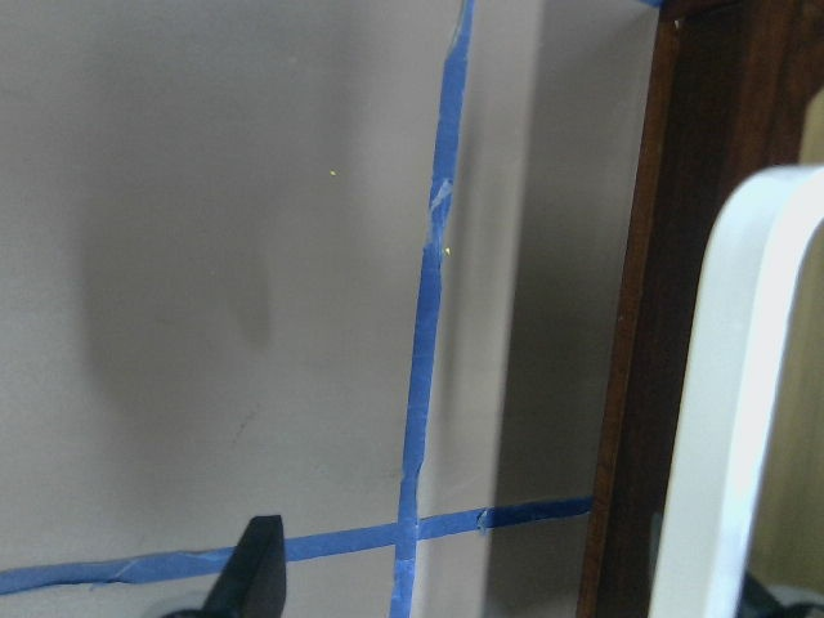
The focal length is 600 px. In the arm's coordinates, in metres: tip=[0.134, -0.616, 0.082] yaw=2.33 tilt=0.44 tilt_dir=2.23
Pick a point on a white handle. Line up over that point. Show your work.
White handle: at (747, 388)
Where the gripper would land: (353, 424)
Offset right in the picture ≈ 0.038 m
Offset up in the picture ≈ 0.046 m
Picture right, in the arm's axes = (cos(yaw), sin(yaw)) = (cos(2.33), sin(2.33)) = (-0.688, 0.725)
Picture up, in the arm's axes = (-sin(yaw), cos(yaw)) = (-0.725, -0.688)
Move = offset right × picture right + offset up × picture up = 0.038 × (-0.688, 0.725) + 0.046 × (-0.725, -0.688) = (-0.059, -0.004) m
New position = tip + move = (0.134, -0.616) + (-0.059, -0.004) = (0.075, -0.620) m
Length of the move = √((-0.059)² + (-0.004)²) = 0.059 m
Lined up to begin with (within 0.02 m)? 0.059 ≥ 0.02, so no
